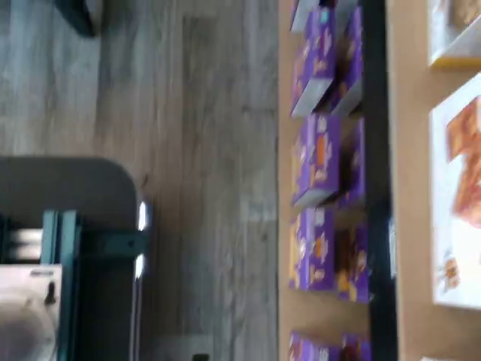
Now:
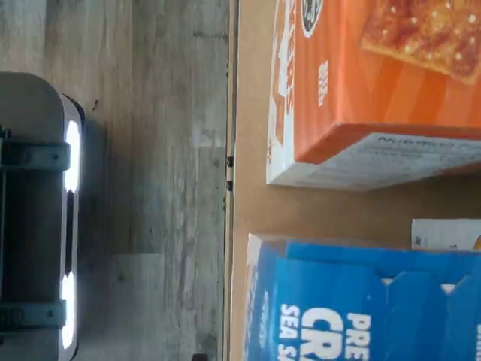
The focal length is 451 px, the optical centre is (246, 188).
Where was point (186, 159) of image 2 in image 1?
[235, 233]
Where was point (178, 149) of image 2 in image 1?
[226, 223]
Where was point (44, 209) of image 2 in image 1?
[115, 297]
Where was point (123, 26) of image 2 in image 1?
[173, 104]
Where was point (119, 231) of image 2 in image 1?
[167, 310]
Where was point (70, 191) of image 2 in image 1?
[137, 278]
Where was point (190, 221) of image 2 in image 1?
[239, 298]
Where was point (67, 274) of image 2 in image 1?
out of view
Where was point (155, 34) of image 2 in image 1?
[203, 112]
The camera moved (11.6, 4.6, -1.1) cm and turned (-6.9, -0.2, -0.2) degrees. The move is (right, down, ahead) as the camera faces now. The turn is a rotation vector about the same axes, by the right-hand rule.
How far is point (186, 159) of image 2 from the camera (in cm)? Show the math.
Match in image 1: (235, 233)
Lens distortion: small
Corrected for the turn = (235, 233) rotated by (6.9, 0.2, 0.2) degrees = (237, 179)
Parallax in x = 237 - 186 = 51 px
Pixels from centre = 237 - 246 = -9 px
Depth = (focal length * move right - pixels from centre * move ahead) / parallax = (451 * 11.6 - (-9) * (-1.1)) / 51 = (5231.6 - 9.9) / 51 = 5221.7 / 51 = 102.4 cm
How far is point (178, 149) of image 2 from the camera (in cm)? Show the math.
Match in image 1: (226, 223)
Lens distortion: small
Corrected for the turn = (226, 223) rotated by (6.9, 0.2, 0.2) degrees = (228, 169)
Parallax in x = 228 - 178 = 50 px
Pixels from centre = 228 - 246 = -18 px
Depth = (focal length * move right - pixels from centre * move ahead) / parallax = (451 * 11.6 - (-18) * (-1.1)) / 50 = (5231.6 - 19.8) / 50 = 5211.8 / 50 = 104.2 cm
